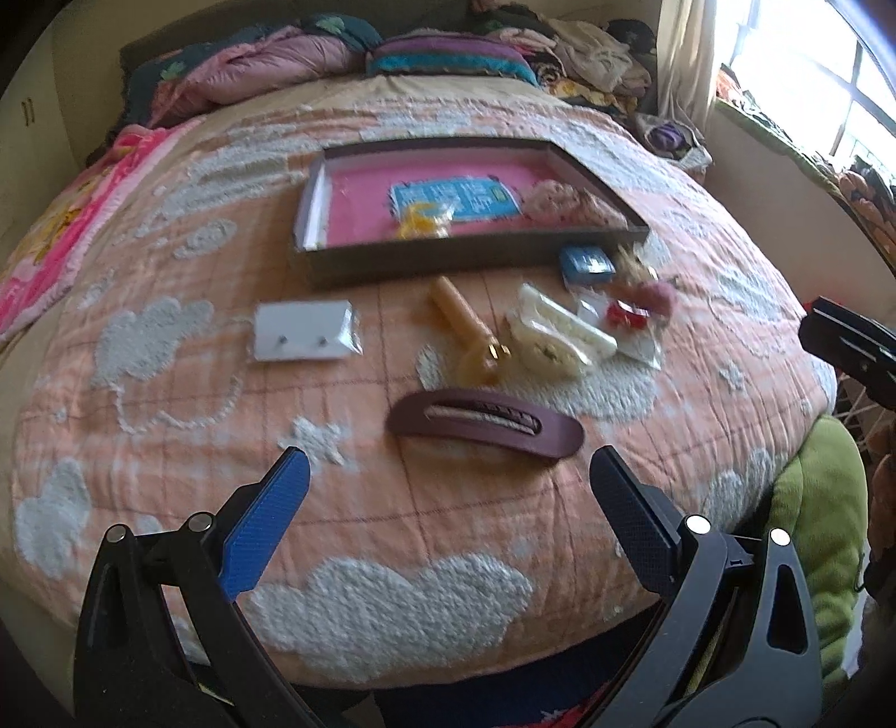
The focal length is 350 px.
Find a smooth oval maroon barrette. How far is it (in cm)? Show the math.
Pixel: (490, 418)
Endpoints: (394, 405), (584, 434)
Size in pixels = √((584 − 394)² + (434 − 405)²) = 192 px
Actual size ≈ 10.8 cm
Depth = focal length × actual size / size in pixels = 350 × 10.8 / 192 = 19.7 cm
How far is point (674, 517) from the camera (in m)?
0.065
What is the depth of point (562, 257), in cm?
25.3
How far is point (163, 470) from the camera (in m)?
0.152
